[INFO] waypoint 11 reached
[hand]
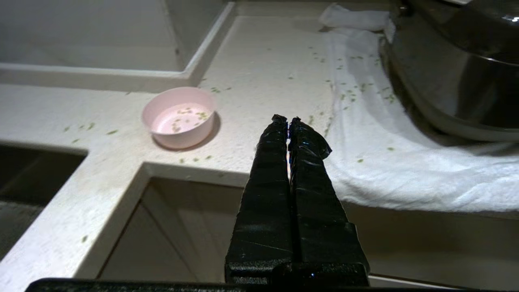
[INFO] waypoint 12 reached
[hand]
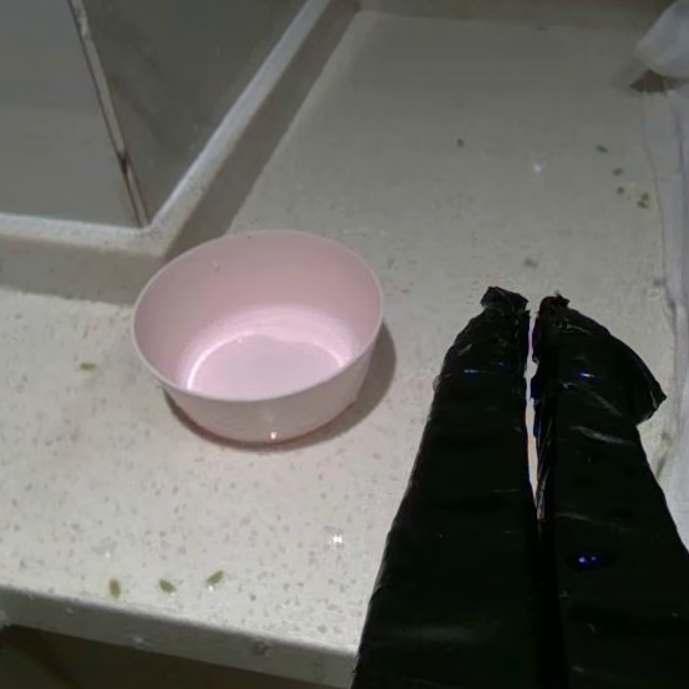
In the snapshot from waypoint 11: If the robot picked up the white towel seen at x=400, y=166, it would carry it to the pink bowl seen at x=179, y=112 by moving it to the left in the frame.
